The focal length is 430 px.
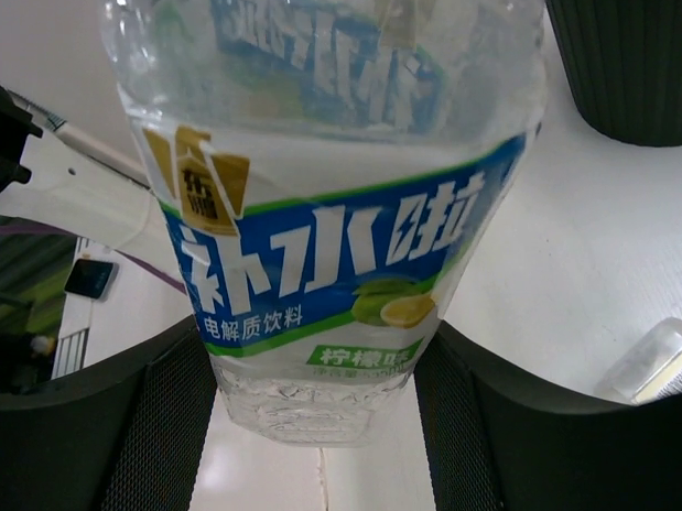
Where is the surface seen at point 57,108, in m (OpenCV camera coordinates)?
(-0.399, -0.207, 0.601)

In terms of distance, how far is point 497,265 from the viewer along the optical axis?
1.481 ft

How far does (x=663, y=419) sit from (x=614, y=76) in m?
0.413

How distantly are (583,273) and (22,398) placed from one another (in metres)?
0.438

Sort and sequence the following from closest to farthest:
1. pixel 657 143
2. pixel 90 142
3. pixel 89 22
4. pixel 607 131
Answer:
pixel 657 143
pixel 607 131
pixel 89 22
pixel 90 142

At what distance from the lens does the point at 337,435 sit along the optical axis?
133mm

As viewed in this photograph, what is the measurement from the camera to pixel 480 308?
1.455 ft

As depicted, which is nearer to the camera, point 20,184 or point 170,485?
point 170,485

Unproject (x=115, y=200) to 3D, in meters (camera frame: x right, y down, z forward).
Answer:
(-0.201, -0.049, 0.381)

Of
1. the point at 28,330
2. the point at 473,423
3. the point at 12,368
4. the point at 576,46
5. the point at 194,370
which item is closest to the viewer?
the point at 473,423

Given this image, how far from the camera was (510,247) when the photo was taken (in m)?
0.451

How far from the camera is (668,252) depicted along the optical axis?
37.5 centimetres

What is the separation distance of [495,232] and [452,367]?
1.320 feet

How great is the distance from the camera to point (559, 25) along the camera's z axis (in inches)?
14.52

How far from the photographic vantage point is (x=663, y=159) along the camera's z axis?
15.97 inches

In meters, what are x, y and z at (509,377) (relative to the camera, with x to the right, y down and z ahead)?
(0.033, 0.024, 0.083)

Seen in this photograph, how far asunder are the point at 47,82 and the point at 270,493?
0.594 metres

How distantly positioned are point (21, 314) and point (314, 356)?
3679 millimetres

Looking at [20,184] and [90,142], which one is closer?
[20,184]

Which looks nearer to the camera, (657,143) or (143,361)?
(143,361)

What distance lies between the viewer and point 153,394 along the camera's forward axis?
0.089 meters

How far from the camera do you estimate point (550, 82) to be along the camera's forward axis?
1.644ft

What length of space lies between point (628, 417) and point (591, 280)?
1.351 ft
